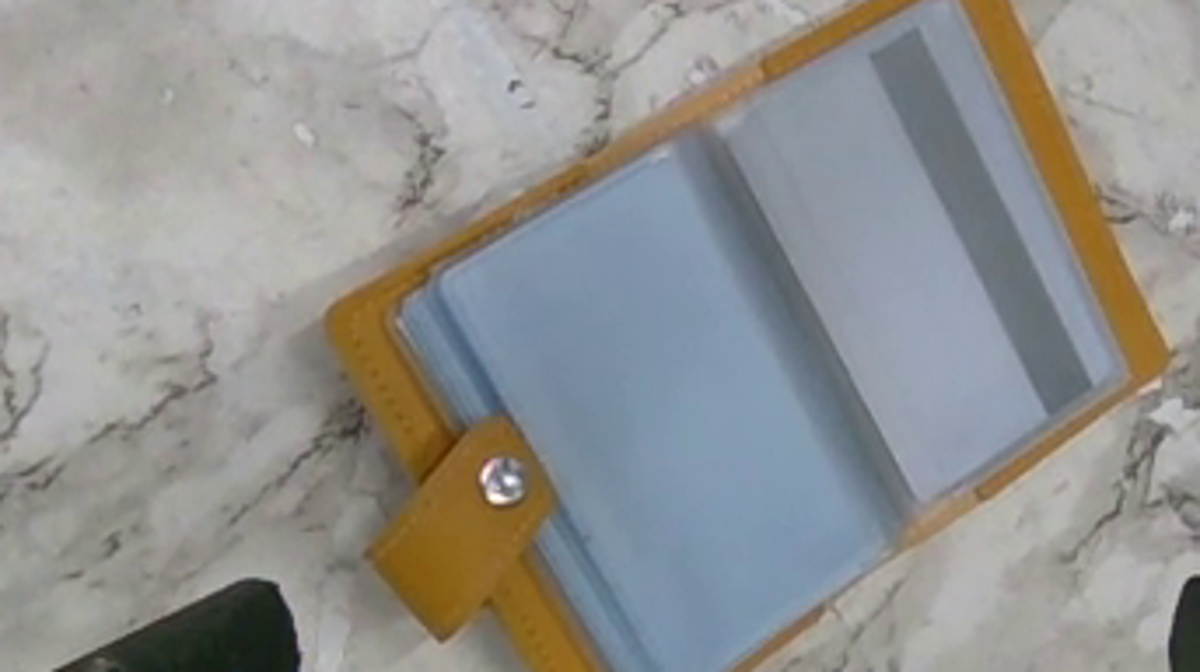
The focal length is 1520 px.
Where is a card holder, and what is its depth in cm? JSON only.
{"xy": [795, 316], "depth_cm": 29.9}
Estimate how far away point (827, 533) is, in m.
0.304
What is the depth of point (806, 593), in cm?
30.4
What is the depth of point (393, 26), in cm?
27.7
